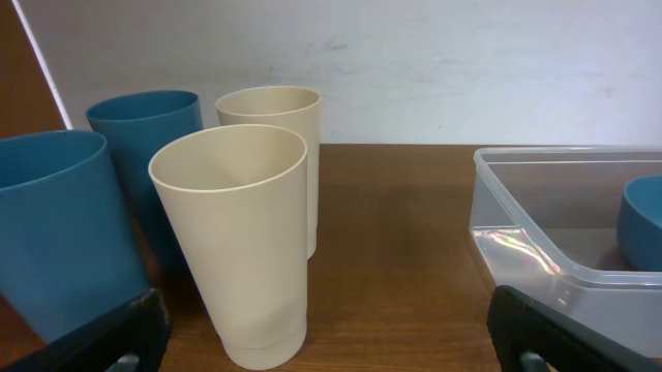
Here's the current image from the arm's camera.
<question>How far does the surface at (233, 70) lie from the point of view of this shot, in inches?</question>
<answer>Estimated at 22.8 inches.</answer>
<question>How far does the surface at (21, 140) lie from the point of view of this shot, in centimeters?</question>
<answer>Approximately 22.9 centimeters.</answer>
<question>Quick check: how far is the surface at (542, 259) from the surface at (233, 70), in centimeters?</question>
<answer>It comes to 53.5 centimeters.</answer>
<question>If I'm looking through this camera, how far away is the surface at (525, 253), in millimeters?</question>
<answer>The depth is 260 millimeters.</answer>
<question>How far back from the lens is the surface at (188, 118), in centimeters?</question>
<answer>It's 27.6 centimeters away.</answer>
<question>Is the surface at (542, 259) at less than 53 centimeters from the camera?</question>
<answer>yes</answer>
